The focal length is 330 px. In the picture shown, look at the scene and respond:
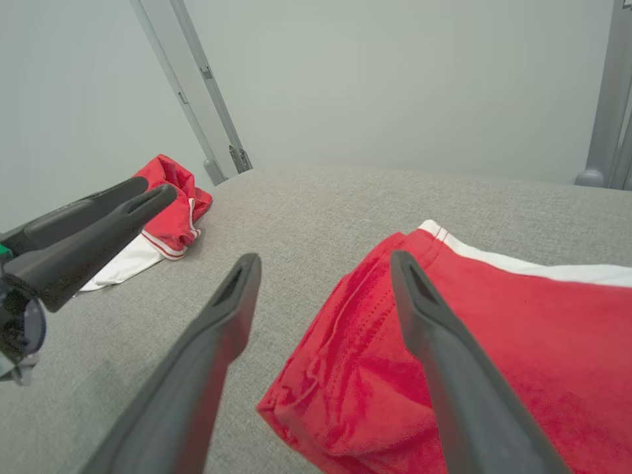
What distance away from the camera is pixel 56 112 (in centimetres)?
76.2

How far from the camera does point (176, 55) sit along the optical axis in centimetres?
95.5

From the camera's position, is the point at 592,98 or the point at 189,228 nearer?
the point at 189,228

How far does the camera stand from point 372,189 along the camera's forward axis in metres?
0.379

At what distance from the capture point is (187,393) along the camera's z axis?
63mm

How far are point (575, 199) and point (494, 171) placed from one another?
1.217 ft

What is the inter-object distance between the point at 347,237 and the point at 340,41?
54.3cm

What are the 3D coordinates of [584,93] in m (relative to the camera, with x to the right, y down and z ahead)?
(0.389, -0.208, 0.460)

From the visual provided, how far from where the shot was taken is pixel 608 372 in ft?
0.362

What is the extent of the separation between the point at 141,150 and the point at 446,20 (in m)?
0.833

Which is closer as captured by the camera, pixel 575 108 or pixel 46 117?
pixel 575 108

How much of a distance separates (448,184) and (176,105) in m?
0.921

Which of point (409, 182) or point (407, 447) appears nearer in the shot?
point (407, 447)

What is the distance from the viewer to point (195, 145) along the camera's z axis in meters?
1.060

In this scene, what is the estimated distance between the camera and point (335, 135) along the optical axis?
827mm

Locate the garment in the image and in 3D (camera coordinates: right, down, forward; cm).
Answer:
(550,355), at (8.6, 4.3, 11.8)

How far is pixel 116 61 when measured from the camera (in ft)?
2.752

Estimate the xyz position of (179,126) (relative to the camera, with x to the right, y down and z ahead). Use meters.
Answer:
(-0.425, -0.346, 1.008)
